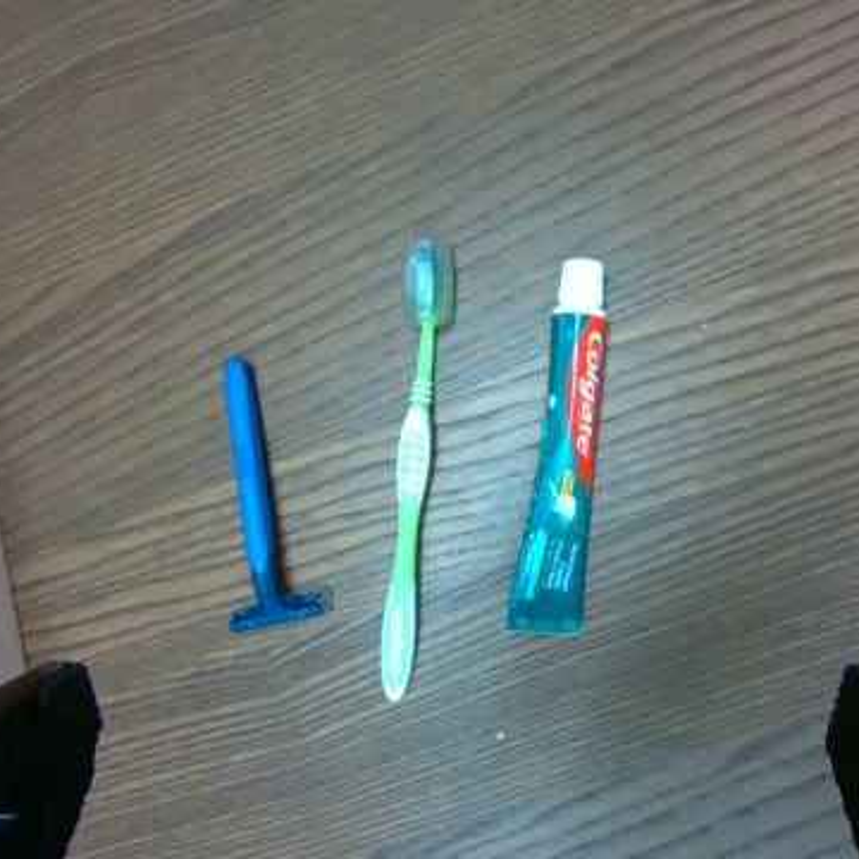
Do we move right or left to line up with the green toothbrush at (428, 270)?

For the green toothbrush, it's left.

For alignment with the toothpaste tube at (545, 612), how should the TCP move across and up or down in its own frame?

Shift 35 mm to the right and 117 mm down.

